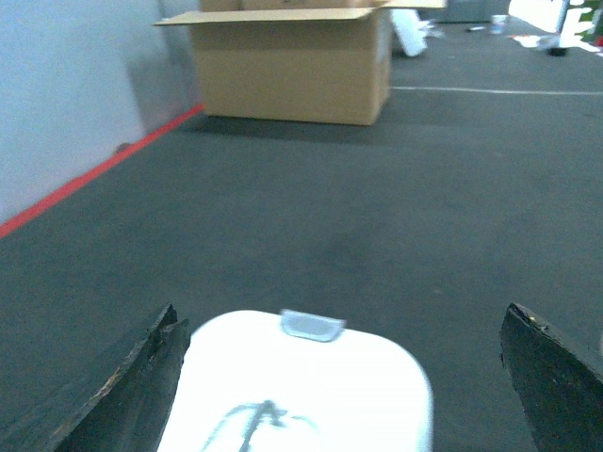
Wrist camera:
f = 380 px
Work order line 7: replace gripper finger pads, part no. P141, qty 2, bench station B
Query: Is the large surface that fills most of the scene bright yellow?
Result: No, it is dark.
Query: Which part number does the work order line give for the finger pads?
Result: P141
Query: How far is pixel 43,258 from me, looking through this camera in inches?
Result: 21.5 inches.
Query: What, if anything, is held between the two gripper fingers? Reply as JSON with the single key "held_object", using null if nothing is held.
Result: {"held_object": null}
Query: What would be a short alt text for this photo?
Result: Open gripper above a dark tabletop
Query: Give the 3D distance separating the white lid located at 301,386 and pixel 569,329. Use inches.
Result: 11.3 inches.
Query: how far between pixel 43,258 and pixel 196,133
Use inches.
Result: 19.9 inches.
